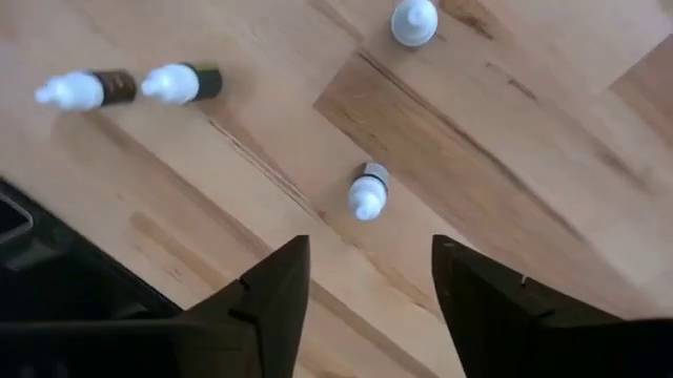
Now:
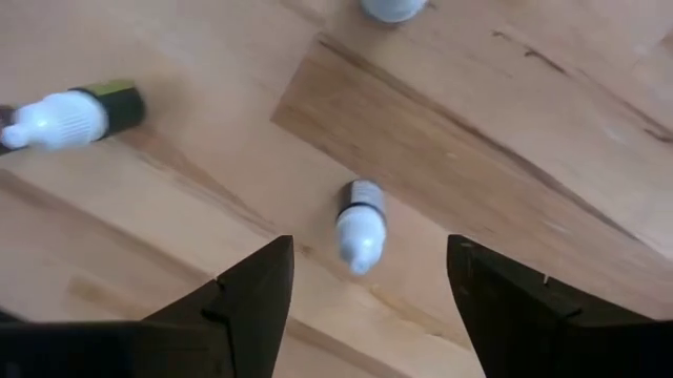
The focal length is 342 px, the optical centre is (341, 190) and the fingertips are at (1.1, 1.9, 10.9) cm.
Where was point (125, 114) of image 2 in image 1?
[210, 87]
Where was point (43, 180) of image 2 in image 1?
[134, 130]
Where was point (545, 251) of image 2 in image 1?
[514, 243]
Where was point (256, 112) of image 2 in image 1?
[303, 99]
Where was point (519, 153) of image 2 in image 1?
[499, 158]
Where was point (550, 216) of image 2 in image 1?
[520, 215]
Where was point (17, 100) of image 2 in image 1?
[131, 68]
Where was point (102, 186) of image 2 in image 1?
[176, 140]
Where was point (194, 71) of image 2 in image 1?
[262, 63]
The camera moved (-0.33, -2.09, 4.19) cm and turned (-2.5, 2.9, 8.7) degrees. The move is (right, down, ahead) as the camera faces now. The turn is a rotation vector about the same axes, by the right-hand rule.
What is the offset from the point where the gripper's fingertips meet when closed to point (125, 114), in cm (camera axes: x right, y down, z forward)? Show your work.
Match in image 1: (210, 87)
Lens distortion: small
Without the rotation = (210, 87) rotated by (2.5, -2.9, -8.7) degrees = (172, 91)
Parallax in x = 172 − 125 = 47 px
Pixels from centre = 172 − 341 = -169 px
Depth = (focal length × move right − pixels from centre × move ahead) ÷ parallax = (342 × (-0.33) − (-169) × 4.19) ÷ 47 = (-112.86 − (-708.11)) ÷ 47 = 595.25 ÷ 47 = 12.7 cm
Right of the camera = (x − centre x) × depth ÷ focal length = (125 − 341) × 12.7 ÷ 342 = -8.0 cm
Down from the camera = (y − centre y) × depth ÷ focal length = (114 − 190) × 12.7 ÷ 342 = -2.8 cm
From the fingertips = (right, down, depth) − fingertips = (-8.0, -2.8, 12.7) − (1.1, 1.9, 10.9) = (-9.1, -4.7, 1.8) cm
If I closed now, would that point be between the fingertips? no
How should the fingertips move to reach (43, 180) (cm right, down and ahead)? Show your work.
Match in image 1: (134, 130)
Lens distortion: small
Without the rotation = (134, 130) rotated by (2.5, -2.9, -8.7) degrees = (100, 147)
Parallax in x = 100 − 43 = 57 px
Pixels from centre = 100 − 341 = -241 px
Depth = (focal length × move right − pixels from centre × move ahead) ÷ parallax = (342 × (-0.33) − (-241) × 4.19) ÷ 57 = (-112.86 − (-1009.79)) ÷ 57 = 896.93 ÷ 57 = 15.7 cm
Right of the camera ≈ -13.9 cm
Down from the camera ≈ -0.5 cm
From the fingertips = (right, down, depth) − fingertips = (-13.9, -0.5, 15.7) − (1.1, 1.9, 10.9) = (-15.0, -2.4, 4.8) cm
If I closed now, would that point be between the fingertips? no
